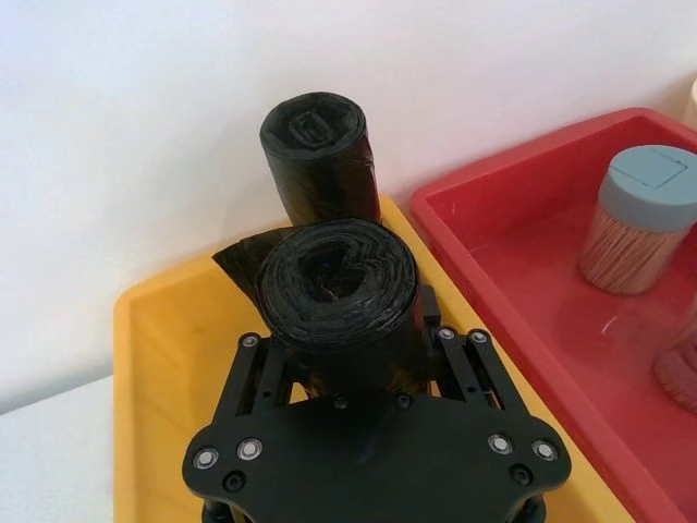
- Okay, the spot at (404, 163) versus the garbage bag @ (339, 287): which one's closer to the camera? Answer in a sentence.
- The garbage bag @ (339, 287) is the nearer one.
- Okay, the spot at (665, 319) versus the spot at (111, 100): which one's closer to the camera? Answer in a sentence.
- The spot at (111, 100) is the nearer one.
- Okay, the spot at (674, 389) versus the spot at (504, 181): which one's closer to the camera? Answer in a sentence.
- The spot at (674, 389) is the nearer one.
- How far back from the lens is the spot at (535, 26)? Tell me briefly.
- Approximately 10 inches.
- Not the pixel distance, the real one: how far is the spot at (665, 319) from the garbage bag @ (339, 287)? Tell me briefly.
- ~10 inches
